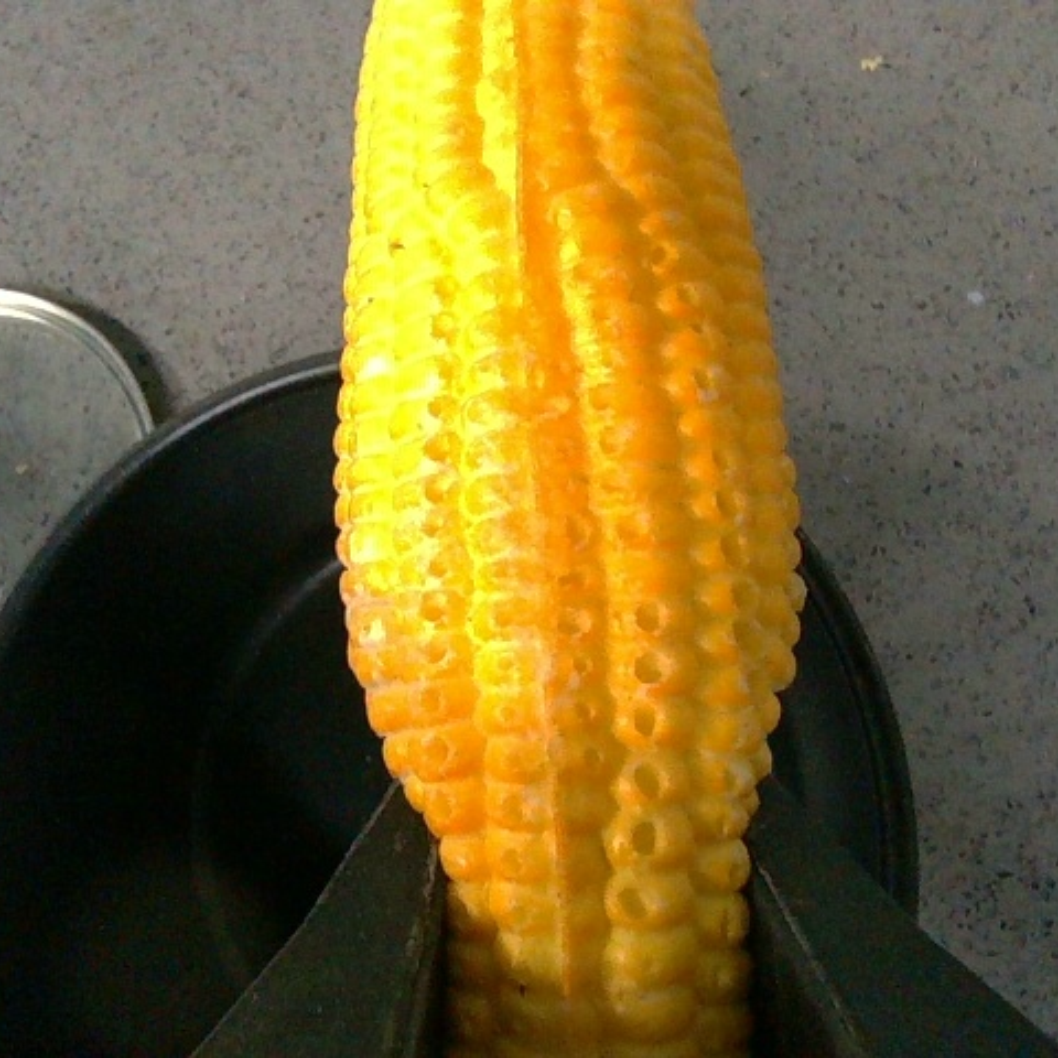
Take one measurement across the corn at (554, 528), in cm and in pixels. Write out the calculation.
True size ≈ 4.3 cm
Edges: (338, 528), (796, 528)
Size in pixels = 796 - 338 = 458 px
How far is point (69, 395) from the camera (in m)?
0.269
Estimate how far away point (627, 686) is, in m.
0.071
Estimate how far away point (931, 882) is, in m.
0.197
